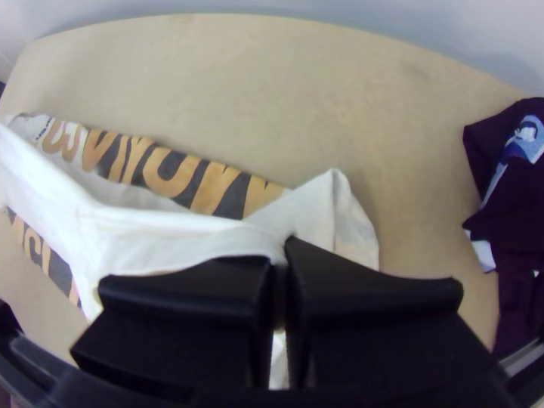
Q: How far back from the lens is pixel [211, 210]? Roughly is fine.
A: About 21cm
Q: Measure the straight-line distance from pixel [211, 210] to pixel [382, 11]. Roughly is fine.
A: About 31cm
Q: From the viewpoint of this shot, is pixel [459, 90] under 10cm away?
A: No
